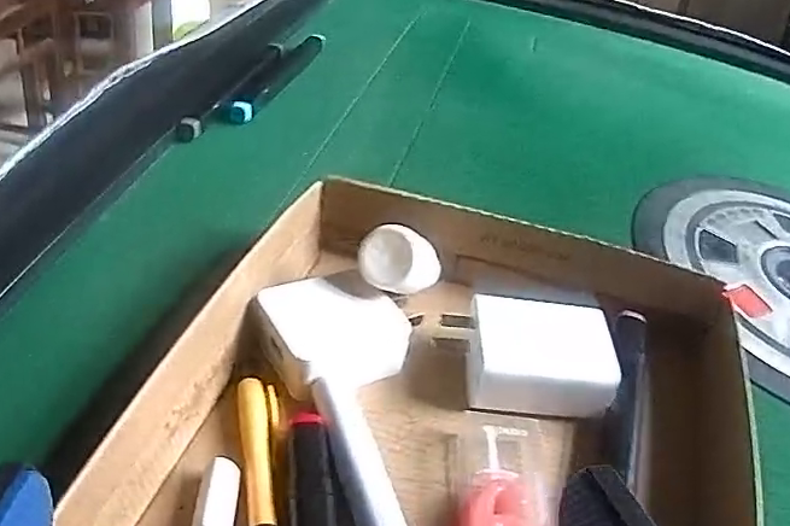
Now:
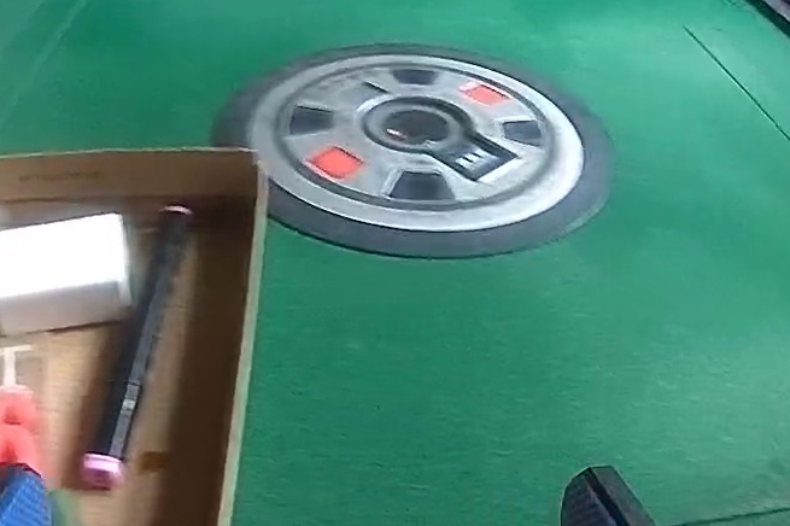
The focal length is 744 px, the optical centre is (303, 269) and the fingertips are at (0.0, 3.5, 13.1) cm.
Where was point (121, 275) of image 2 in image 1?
[616, 380]
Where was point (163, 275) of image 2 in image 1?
[638, 385]
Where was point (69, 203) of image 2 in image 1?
[527, 277]
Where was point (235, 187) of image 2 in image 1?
[695, 310]
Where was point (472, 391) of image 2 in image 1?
out of view
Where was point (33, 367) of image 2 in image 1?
[510, 451]
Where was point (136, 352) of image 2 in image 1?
[628, 462]
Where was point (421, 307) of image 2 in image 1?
out of view
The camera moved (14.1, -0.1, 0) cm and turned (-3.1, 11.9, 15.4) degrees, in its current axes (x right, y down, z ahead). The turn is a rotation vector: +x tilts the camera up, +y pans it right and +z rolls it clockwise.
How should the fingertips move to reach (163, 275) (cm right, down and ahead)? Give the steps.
In image 1: (638, 385)
Lens distortion: too large to triangulate
Estimated depth ~ 30.8 cm
Right of the camera = (x - centre x) * depth / focal length = (163 - 303) * 30.8 / 744 = -5.8 cm
Down from the camera = (y - centre y) * depth / focal length = (275 - 269) * 30.8 / 744 = 0.2 cm
From the fingertips = (right, down, depth) - fingertips = (-5.8, 0.2, 30.8) - (0.0, 3.5, 13.1) = (-5.8, -3.3, 17.7) cm
Between the fingers? no
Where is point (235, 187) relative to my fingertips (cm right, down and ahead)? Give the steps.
In image 1: (695, 310)
Lens distortion: too large to triangulate
Estimated depth ~ 33.7 cm
Right of the camera = (x - centre x) * depth / focal length = (235 - 303) * 33.7 / 744 = -3.1 cm
Down from the camera = (y - centre y) * depth / focal length = (187 - 269) * 33.7 / 744 = -3.7 cm
From the fingertips = (right, down, depth) - fingertips = (-3.1, -3.7, 33.7) - (0.0, 3.5, 13.1) = (-3.1, -7.2, 20.6) cm
Between the fingers? no
